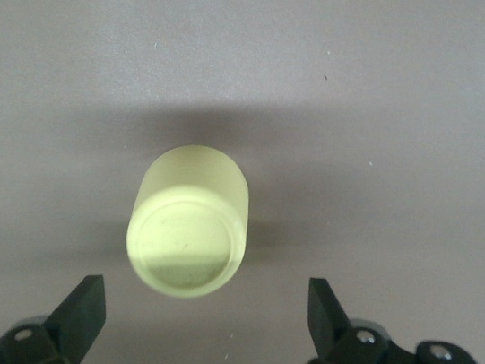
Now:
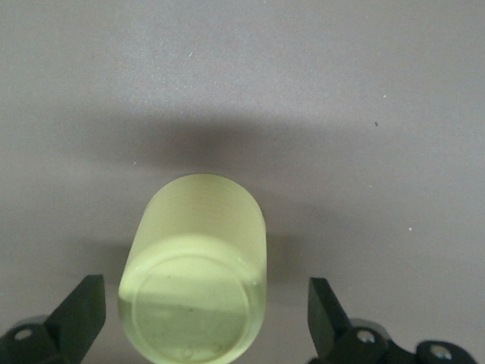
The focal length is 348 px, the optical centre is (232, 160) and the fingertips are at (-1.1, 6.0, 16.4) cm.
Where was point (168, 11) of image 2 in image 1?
[130, 10]
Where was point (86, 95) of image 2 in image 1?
[72, 95]
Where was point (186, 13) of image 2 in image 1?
[145, 10]
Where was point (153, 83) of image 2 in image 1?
[128, 75]
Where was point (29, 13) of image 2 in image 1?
[10, 32]
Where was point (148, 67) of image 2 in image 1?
[121, 62]
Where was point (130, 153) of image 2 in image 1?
[119, 139]
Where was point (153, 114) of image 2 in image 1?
[133, 101]
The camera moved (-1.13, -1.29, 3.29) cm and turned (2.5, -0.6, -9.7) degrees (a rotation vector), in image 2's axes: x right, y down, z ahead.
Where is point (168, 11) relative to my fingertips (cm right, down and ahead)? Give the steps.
Match in image 1: (130, 10)
Lens distortion: small
With the camera's turn undone = (130, 10) rotated by (-2.5, 0.6, 9.7) degrees = (161, 14)
Parallax in x = 161 - 168 = -7 px, too small to triangulate
Estimated depth ~ 19.2 cm
Right of the camera = (x - centre x) * depth / focal length = (168 - 232) * 19.2 / 348 = -3.5 cm
Down from the camera = (y - centre y) * depth / focal length = (11 - 160) * 19.2 / 348 = -8.2 cm
From the fingertips = (right, down, depth) - fingertips = (-3.5, -8.2, 19.2) - (-1.1, 6.0, 16.4) = (-2.4, -14.2, 2.8) cm
Between the fingers? no
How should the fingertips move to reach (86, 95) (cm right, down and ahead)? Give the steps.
Match in image 1: (72, 95)
Lens distortion: small
With the camera's turn undone = (72, 95) rotated by (-2.5, 0.6, 9.7) degrees = (90, 85)
Parallax in y = 85 - 95 = -10 px
Pixels from centre = 85 - 160 = -75 px
Depth = (focal length * move down - pixels from centre * move ahead) / parallax = (348 * (-1.29) - (-75) * 3.29) / (-10) = (-448.92 - (-246.75)) / (-10) = -202.17 / (-10) = 20.2 cm
Right of the camera = (x - centre x) * depth / focal length = (86 - 232) * 20.2 / 348 = -8.5 cm
Down from the camera = (y - centre y) * depth / focal length = (95 - 160) * 20.2 / 348 = -3.8 cm
From the fingertips = (right, down, depth) - fingertips = (-8.5, -3.8, 20.2) - (-1.1, 6.0, 16.4) = (-7.4, -9.8, 3.8) cm
Between the fingers? no
